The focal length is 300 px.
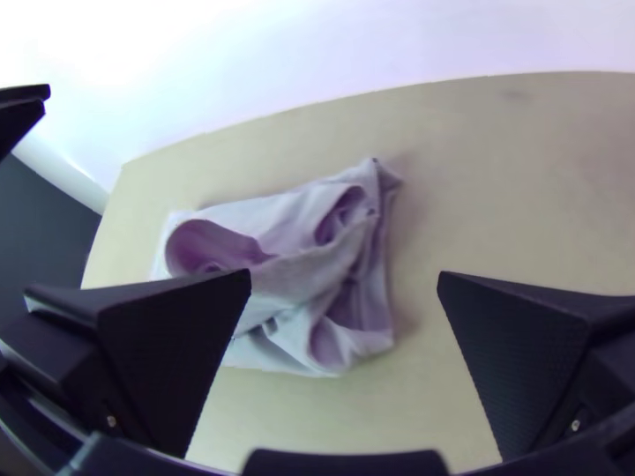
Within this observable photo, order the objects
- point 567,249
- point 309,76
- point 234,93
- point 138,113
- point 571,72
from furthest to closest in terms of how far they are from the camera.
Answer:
point 138,113 → point 234,93 → point 309,76 → point 571,72 → point 567,249

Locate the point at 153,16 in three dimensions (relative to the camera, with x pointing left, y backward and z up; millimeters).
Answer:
(246, -296, 300)

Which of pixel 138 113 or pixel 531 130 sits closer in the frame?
pixel 531 130

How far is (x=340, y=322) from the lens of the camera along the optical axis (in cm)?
25.0

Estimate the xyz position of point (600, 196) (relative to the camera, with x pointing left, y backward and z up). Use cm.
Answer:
(-24.7, -17.8, 2.8)

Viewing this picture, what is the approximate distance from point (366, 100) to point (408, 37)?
0.099 m

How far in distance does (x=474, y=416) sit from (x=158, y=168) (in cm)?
66.0

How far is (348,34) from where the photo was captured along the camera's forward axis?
30.2 centimetres

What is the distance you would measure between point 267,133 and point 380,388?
362mm

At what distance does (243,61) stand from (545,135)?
0.394 m

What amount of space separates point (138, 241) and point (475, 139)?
55.4 cm

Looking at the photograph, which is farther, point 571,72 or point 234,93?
point 234,93

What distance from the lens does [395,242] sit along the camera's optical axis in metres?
0.267

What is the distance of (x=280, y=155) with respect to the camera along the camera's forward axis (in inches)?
15.24

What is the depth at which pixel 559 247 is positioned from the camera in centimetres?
18.9

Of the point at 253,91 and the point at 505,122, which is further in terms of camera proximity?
the point at 253,91

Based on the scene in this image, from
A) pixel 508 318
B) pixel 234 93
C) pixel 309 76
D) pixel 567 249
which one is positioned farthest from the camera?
pixel 234 93

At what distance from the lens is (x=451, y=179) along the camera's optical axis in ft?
0.854

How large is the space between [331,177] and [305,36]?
0.187 meters

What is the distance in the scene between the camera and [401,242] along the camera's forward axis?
26.4 centimetres

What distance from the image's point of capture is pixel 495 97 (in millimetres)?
264

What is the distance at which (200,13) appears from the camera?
29.5 cm

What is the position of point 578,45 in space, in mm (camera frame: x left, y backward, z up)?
(-309, -200, 220)
